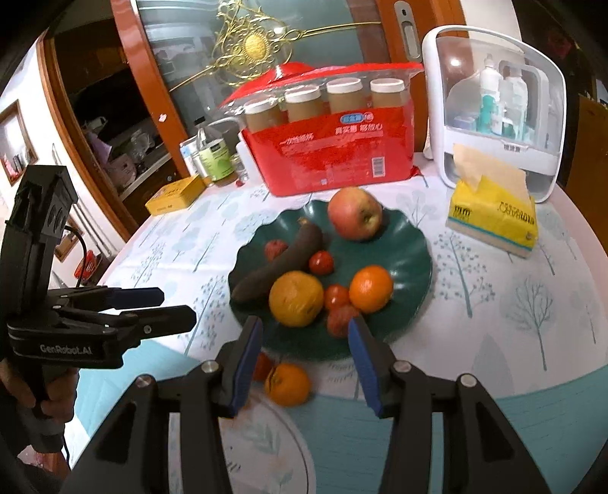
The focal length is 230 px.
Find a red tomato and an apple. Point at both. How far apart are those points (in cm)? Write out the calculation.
Red tomato: pixel (322, 261), depth ≈ 26.2 cm
Apple: pixel (353, 211), depth ≈ 26.4 cm
Offset in the image plane ≈ 7.0 cm
Depth offset = 26.4 - 26.2 = 0.2 cm
Straight-line distance = sqrt(offset in the image plane^2 + depth offset^2) = sqrt(7.0^2 + 0.2^2) = 7.0 cm
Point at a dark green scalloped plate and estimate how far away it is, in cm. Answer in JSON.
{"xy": [398, 247], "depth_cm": 27.4}
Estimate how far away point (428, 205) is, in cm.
32.7
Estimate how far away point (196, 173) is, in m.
0.621
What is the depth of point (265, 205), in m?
0.442
